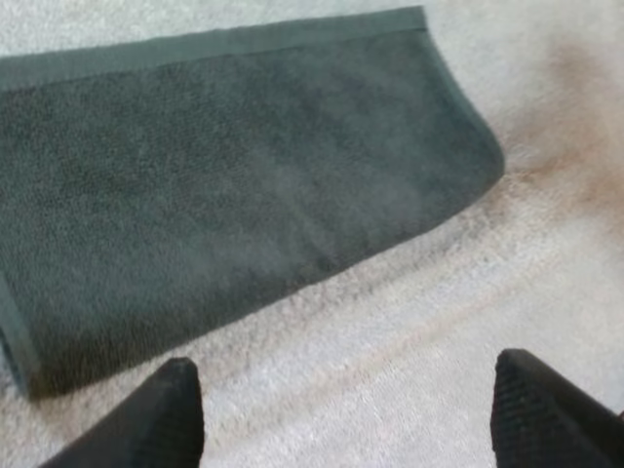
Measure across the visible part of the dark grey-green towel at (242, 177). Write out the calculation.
True span ≈ 14.5 cm
Endpoints: (224, 31), (259, 307)
Span in pixels = √((259 − 224)² + (307 − 31)²) = 278 px
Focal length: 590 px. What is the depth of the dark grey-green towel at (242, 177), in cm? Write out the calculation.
Depth = focal length × true span ÷ span in pixels = 590 × 14.5 ÷ 278 = 30.8 cm
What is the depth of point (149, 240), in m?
0.27
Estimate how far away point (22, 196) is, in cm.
24.8
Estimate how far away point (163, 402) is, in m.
0.09
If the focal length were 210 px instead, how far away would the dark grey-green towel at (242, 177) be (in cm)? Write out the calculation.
Depth = focal length × true span ÷ span in pixels = 210 × 14.5 ÷ 278 = 11.0 cm
